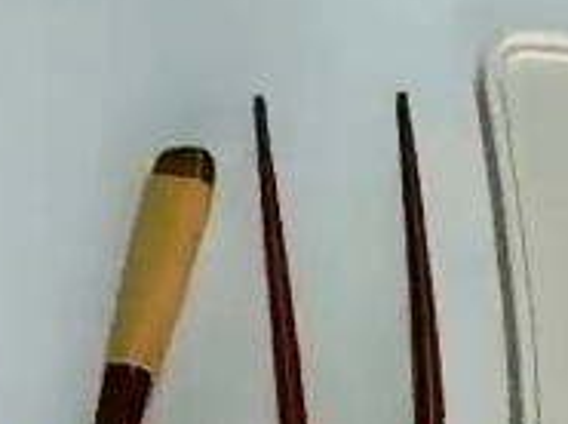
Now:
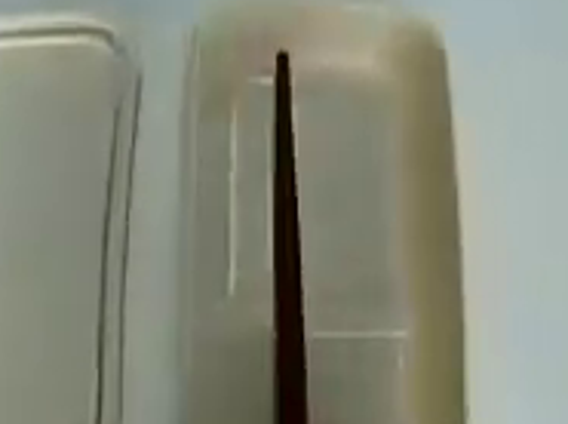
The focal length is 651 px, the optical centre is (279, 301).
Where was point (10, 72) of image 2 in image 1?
[560, 82]
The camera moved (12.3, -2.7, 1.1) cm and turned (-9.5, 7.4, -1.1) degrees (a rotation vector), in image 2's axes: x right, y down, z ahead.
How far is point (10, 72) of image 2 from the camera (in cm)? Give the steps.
Same point in image 1: (560, 82)
Lens distortion: too large to triangulate
Depth ~ 14.2 cm
